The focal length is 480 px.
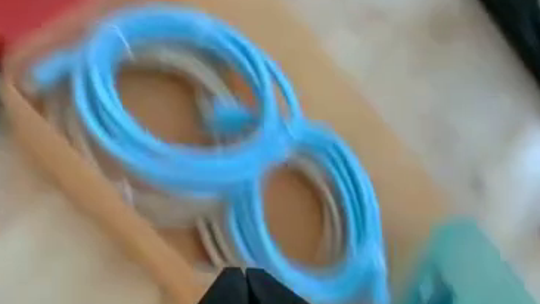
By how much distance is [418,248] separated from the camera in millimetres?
417

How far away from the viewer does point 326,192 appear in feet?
1.170

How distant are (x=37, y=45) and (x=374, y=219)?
24.6 centimetres

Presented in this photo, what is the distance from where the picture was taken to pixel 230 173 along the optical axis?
27.1cm

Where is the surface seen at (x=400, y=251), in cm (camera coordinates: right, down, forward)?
(10.5, 8.2, 40.4)

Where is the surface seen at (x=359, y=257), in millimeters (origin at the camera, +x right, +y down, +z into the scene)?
(59, 72, 330)

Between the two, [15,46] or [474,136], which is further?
[474,136]

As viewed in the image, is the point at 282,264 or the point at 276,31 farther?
the point at 276,31

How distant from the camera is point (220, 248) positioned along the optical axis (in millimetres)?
293

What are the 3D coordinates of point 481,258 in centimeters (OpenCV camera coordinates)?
(18.3, 9.5, 44.2)

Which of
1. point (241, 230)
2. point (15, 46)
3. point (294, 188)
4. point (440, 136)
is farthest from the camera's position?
point (440, 136)

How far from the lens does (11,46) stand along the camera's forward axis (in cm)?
24.1

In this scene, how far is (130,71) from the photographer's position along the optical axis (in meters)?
0.307

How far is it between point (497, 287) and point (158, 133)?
0.332m

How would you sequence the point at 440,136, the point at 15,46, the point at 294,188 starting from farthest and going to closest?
the point at 440,136 → the point at 294,188 → the point at 15,46

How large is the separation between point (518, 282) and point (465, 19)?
30.2 centimetres

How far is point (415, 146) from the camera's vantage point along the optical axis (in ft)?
1.570

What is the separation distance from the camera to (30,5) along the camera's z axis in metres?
0.247

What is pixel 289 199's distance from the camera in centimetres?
34.1

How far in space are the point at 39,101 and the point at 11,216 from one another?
0.067m

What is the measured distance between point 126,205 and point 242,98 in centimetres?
11.4

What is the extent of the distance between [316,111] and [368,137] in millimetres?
58

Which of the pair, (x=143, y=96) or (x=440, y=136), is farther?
(x=440, y=136)
